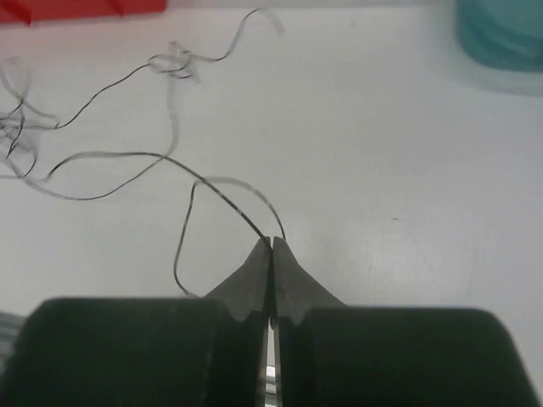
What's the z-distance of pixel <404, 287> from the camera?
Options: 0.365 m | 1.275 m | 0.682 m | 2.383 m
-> 0.365 m
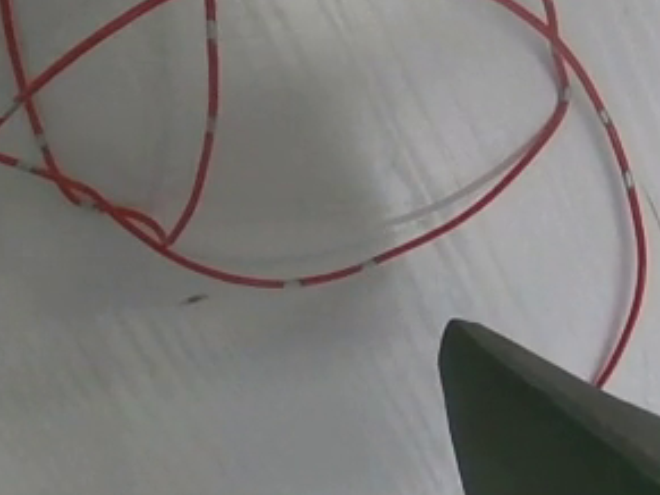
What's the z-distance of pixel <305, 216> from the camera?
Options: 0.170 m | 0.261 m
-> 0.170 m
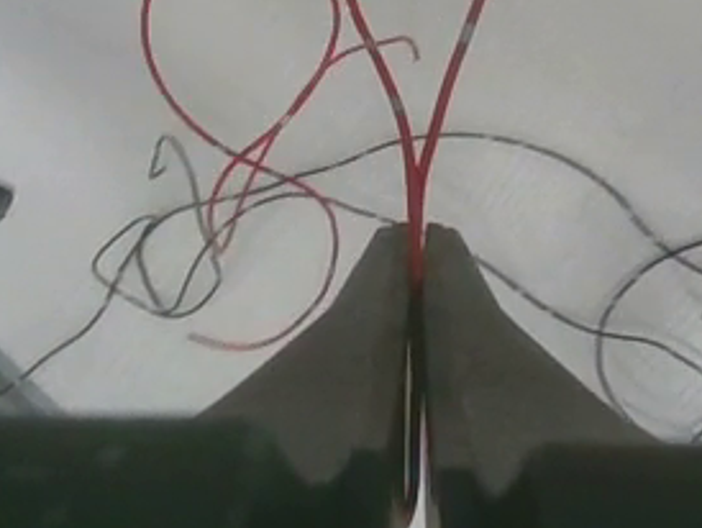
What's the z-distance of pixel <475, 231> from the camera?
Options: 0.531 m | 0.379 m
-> 0.379 m
